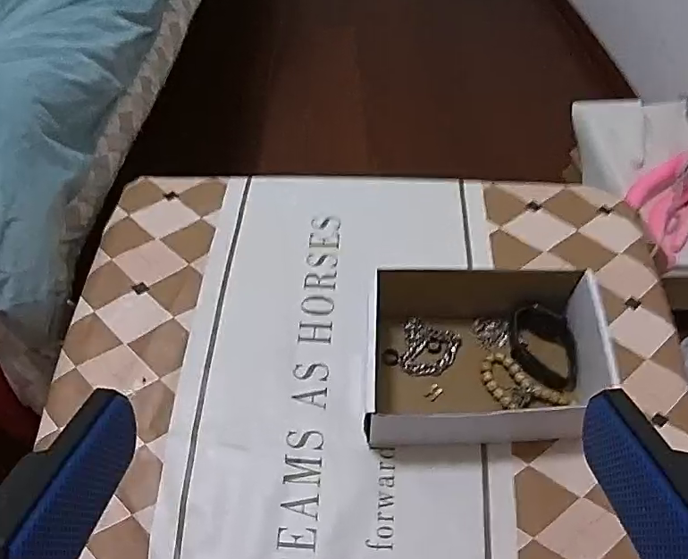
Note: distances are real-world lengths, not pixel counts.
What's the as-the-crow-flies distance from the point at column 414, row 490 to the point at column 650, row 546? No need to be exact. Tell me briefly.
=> I get 33cm.
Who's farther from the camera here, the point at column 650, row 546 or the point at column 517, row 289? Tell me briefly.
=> The point at column 517, row 289 is further away.
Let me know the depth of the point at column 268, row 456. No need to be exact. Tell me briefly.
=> The point at column 268, row 456 sits about 41cm away.
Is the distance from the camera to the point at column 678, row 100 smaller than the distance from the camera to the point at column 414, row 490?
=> no
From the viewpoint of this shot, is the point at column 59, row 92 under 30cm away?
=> no
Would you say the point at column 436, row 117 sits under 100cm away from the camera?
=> no
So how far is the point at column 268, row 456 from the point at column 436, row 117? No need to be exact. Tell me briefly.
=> Around 113cm.
